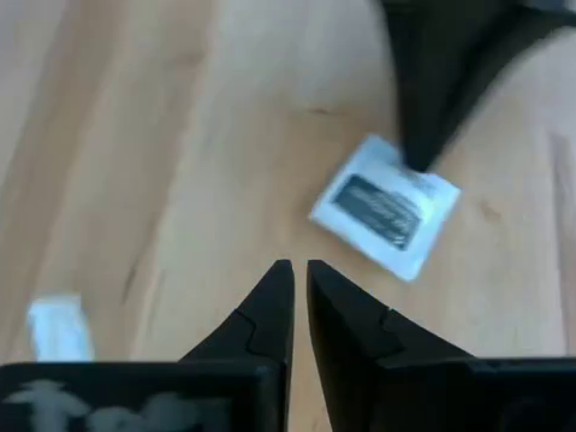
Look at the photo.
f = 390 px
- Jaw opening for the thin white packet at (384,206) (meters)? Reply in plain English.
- The thin white packet at (384,206) is approximately 0.052 m in width.
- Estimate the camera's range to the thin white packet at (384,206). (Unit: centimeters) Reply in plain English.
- Seen from the camera, the thin white packet at (384,206) lies at a depth of 17.6 cm.
